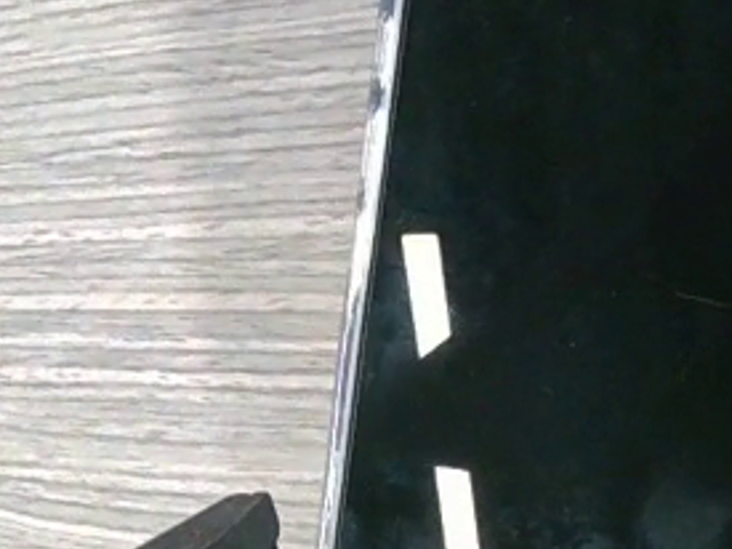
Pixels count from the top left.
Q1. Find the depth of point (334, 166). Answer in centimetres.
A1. around 16.6 cm

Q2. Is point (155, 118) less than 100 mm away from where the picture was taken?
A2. no

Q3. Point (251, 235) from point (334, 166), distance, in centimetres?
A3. around 2.0 cm

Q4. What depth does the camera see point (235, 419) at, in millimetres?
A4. around 189 mm

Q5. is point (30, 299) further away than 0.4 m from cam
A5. no

